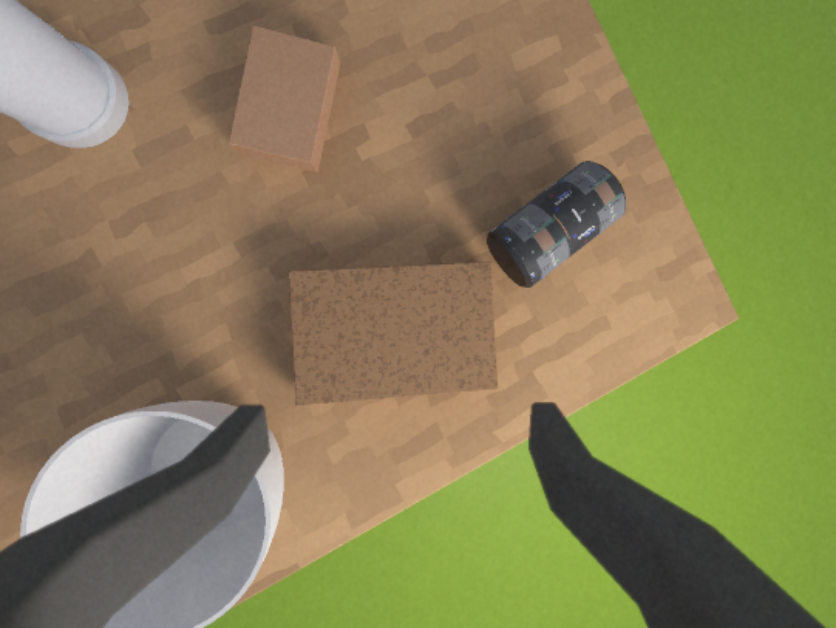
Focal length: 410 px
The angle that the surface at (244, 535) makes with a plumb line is 18°.
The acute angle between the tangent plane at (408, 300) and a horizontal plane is 0°.
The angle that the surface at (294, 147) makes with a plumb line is 90°.
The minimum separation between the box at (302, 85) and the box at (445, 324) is 9.8 cm.
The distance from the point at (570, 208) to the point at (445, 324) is 15.3 cm.
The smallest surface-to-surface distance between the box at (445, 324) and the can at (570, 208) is 1.2 cm.
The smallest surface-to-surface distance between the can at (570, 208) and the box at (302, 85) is 17.5 cm.
